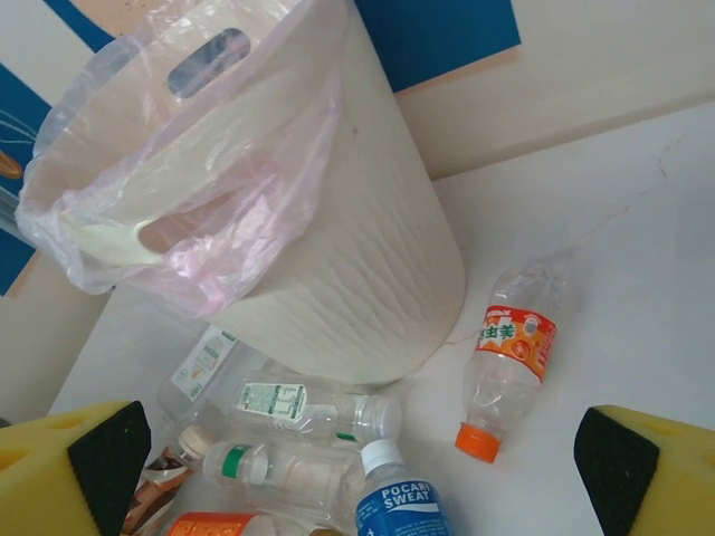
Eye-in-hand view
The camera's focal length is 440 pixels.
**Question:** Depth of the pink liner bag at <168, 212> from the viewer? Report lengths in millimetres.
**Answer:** 218

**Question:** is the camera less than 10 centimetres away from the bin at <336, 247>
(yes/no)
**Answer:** no

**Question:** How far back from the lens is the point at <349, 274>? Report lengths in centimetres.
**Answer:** 30.0

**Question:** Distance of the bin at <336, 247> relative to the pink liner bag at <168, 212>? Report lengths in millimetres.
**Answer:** 103

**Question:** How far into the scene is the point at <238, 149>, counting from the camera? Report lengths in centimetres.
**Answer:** 21.1

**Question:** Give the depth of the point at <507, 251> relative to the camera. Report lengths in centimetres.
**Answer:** 43.7

